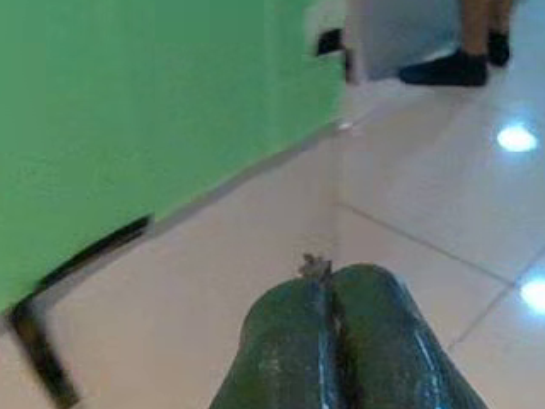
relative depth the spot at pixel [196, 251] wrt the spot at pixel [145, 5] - 0.11 m
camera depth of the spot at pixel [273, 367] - 0.07 m
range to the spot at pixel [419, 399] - 0.06 m
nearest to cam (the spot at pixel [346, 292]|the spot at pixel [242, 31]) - the spot at pixel [346, 292]
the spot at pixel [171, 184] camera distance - 0.41 m
